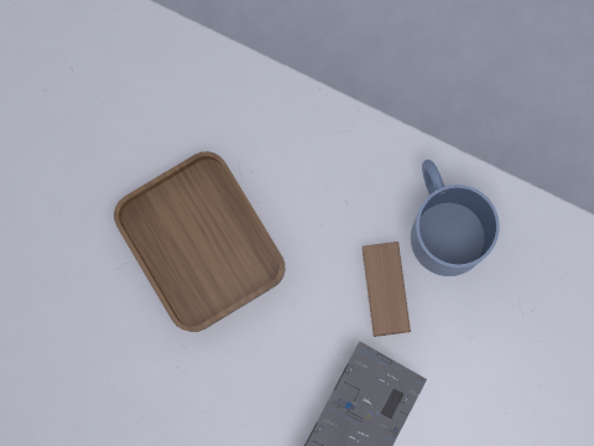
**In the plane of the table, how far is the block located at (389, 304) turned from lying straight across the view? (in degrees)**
83

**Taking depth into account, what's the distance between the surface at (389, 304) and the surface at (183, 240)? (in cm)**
22.1

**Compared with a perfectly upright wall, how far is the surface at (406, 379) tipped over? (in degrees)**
46

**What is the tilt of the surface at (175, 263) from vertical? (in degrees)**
90

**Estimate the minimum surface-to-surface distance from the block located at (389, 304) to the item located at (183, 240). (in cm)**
8.0

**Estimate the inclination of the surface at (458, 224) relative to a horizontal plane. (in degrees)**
0

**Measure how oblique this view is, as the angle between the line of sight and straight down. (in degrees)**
8

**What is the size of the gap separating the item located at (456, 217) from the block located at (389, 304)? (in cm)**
1.3

